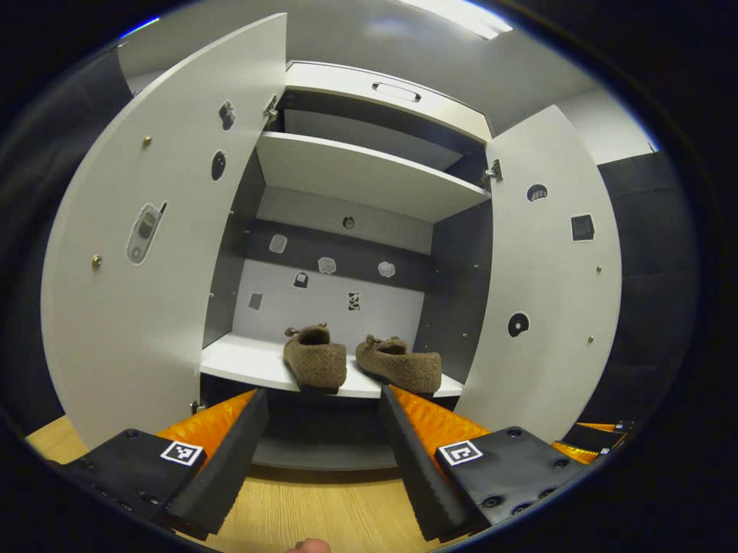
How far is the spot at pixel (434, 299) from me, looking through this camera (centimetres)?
65.3 cm
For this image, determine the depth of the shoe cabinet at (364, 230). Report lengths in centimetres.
64.7 cm
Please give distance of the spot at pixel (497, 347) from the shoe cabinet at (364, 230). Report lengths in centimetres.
45.6 cm
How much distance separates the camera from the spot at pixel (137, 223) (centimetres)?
11.3 cm
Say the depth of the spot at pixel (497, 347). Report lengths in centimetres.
39.3 cm
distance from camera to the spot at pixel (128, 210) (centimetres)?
9.9 cm
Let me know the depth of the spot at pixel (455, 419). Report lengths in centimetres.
10.1 cm
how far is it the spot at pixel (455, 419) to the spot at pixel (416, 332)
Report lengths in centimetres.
61.5 cm
